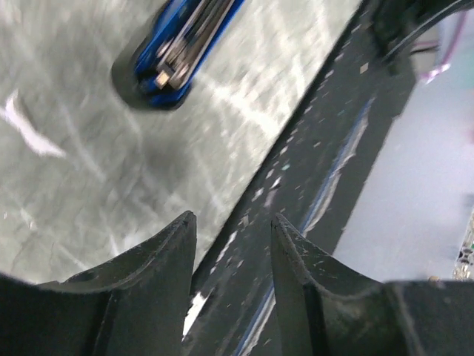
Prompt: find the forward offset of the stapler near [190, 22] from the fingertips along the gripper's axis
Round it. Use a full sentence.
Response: Along the gripper's pointing direction, the stapler near [190, 22] lies ahead of the fingertips by 0.06 meters.

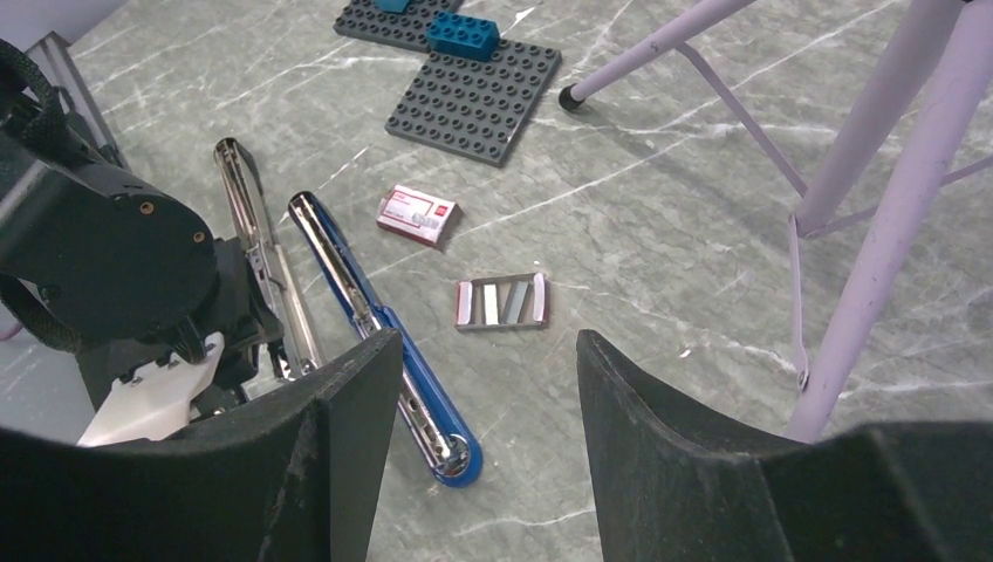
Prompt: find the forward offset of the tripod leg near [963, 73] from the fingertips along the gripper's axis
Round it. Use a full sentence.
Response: Along the gripper's pointing direction, the tripod leg near [963, 73] lies ahead of the fingertips by 0.06 meters.

